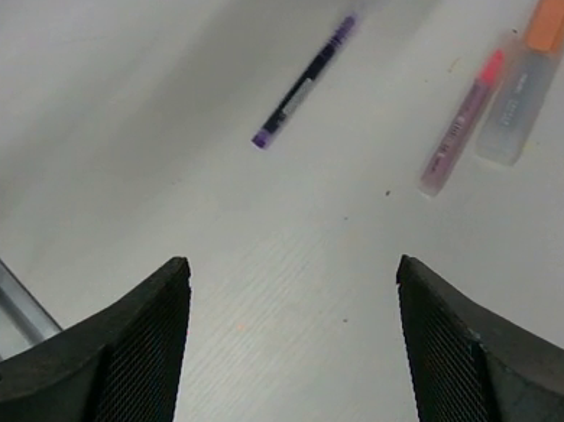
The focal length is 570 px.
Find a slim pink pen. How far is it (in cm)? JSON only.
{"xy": [438, 169], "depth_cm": 34.3}
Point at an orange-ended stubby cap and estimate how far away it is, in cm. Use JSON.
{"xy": [554, 15], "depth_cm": 35.0}
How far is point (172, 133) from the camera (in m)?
0.405
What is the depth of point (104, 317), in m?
0.105
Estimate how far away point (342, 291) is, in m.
0.345
